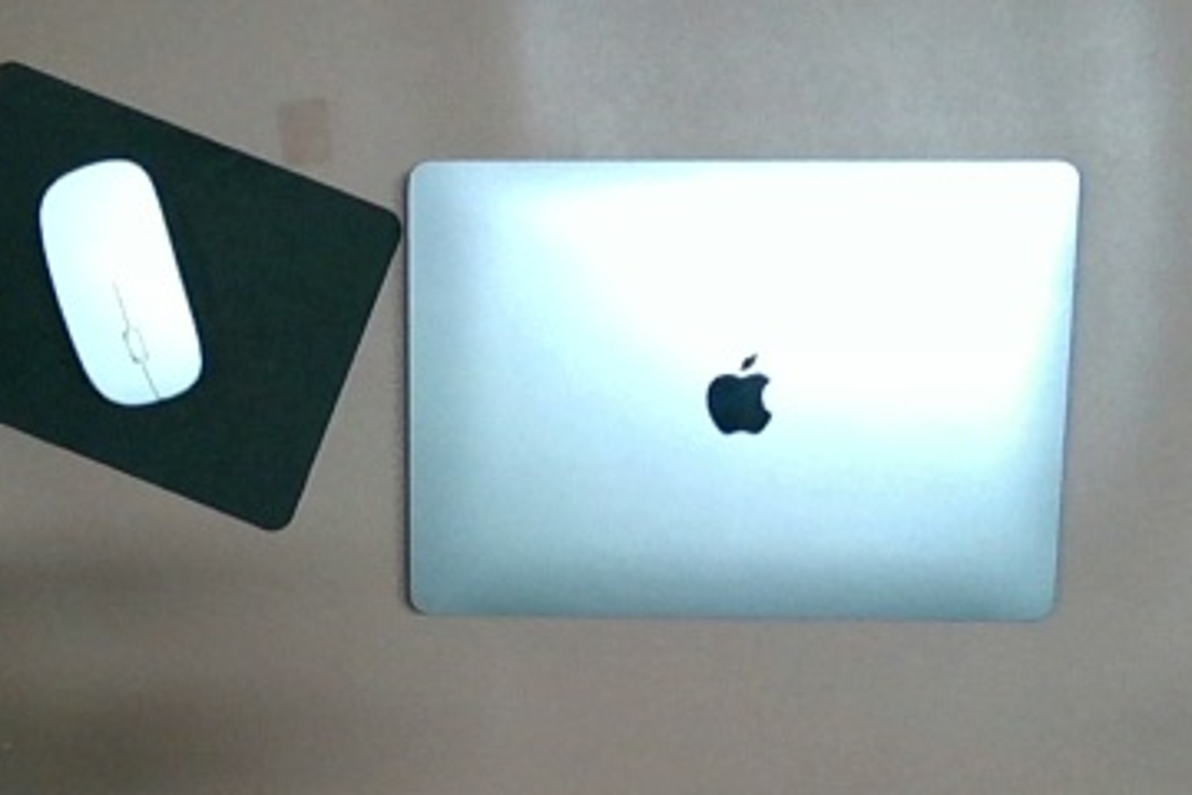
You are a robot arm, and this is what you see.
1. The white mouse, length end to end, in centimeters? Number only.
11.2
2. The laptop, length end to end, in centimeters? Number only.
30.2
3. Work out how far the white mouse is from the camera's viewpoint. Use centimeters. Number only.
58.6
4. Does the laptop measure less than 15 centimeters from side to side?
No
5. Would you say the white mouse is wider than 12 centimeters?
No
